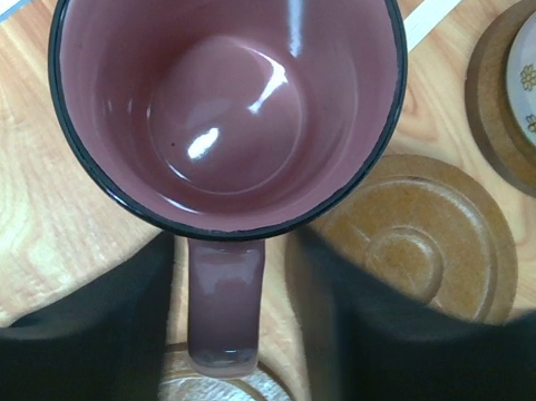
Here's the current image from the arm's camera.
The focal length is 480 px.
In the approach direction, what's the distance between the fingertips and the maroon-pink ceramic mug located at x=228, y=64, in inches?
1.2 inches
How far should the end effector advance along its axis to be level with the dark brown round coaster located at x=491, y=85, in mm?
99 millimetres
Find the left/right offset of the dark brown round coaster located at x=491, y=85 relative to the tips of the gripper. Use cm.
12.2 centimetres to the right
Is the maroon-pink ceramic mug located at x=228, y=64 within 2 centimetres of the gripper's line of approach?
No
